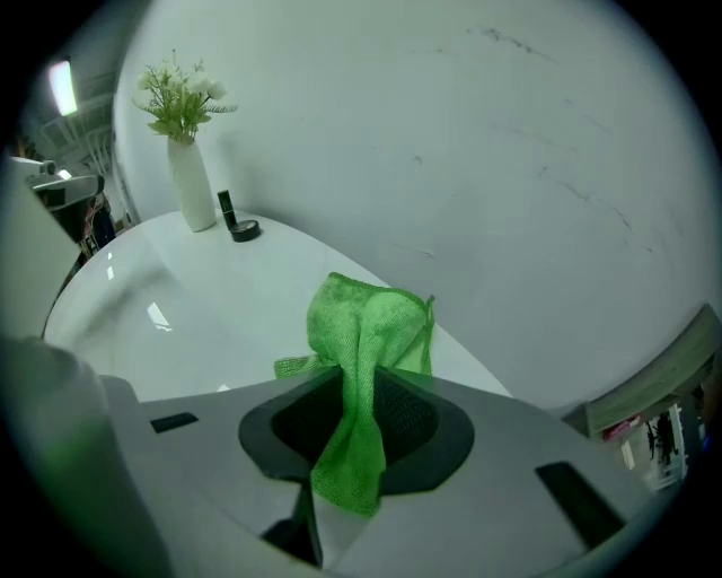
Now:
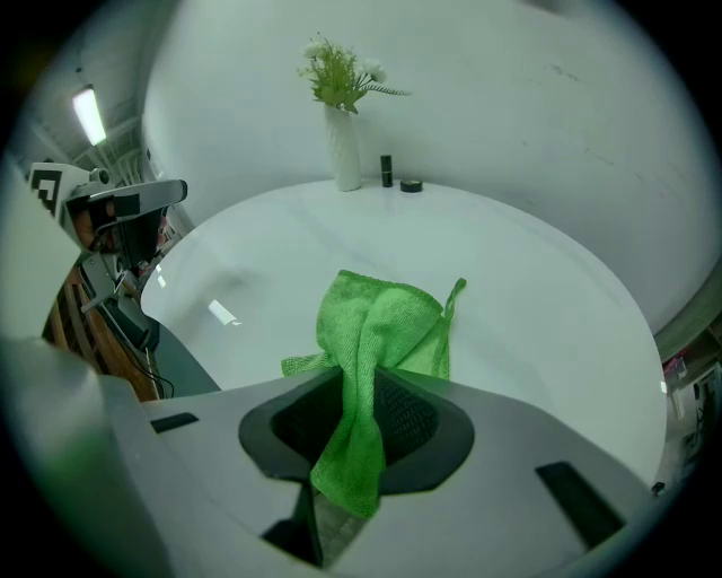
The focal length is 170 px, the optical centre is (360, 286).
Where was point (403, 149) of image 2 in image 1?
[260, 178]
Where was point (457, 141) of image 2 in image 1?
[312, 164]
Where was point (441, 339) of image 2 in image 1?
moved
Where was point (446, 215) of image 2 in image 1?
[222, 292]
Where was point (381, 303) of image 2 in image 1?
moved
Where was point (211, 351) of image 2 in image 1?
out of view
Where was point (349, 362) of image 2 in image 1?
moved
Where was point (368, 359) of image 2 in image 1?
moved
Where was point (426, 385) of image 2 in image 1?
on the gripper
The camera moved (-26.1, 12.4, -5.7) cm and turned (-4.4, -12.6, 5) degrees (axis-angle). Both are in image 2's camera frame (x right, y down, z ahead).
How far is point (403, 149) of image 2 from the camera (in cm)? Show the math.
Same point in image 1: (260, 178)
Lens distortion: too large to triangulate
Estimated depth ≈ 35.4 cm
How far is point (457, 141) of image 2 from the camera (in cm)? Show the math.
Same point in image 1: (312, 164)
Lens distortion: too large to triangulate
Estimated depth ≈ 28.4 cm
